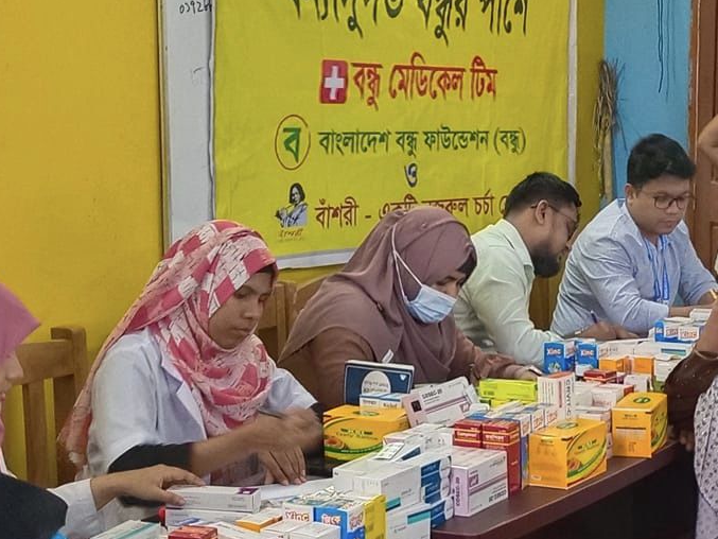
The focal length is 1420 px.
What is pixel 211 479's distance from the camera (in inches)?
126

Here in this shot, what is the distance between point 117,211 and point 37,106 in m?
0.44

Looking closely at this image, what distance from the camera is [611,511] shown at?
12.1 ft

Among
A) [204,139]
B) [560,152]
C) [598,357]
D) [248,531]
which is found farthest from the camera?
[560,152]

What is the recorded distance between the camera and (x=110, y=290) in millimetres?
4364

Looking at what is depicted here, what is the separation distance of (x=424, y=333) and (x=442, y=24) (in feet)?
6.44

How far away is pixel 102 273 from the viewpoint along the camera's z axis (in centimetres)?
432

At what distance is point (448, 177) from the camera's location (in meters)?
5.81

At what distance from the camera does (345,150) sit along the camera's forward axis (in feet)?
17.1

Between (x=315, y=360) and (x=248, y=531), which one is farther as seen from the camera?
(x=315, y=360)

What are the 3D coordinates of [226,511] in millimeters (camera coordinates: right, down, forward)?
(-230, 425, 2507)

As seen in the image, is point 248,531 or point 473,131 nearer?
point 248,531

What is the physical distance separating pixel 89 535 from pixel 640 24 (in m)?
4.81

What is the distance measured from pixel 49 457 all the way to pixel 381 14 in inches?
85.8

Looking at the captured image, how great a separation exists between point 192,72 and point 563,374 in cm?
165

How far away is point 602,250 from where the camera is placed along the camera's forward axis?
491 centimetres

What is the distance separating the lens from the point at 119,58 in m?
4.31

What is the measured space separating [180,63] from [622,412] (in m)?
1.89

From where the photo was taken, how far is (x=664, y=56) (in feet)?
22.7

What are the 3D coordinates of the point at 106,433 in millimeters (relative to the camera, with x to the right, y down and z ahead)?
(-566, 371, 3256)

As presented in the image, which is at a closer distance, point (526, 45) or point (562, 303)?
point (562, 303)

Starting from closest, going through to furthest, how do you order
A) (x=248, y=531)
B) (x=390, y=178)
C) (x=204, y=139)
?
(x=248, y=531), (x=204, y=139), (x=390, y=178)

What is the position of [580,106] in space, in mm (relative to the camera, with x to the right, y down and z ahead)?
(1084, -793, 6895)
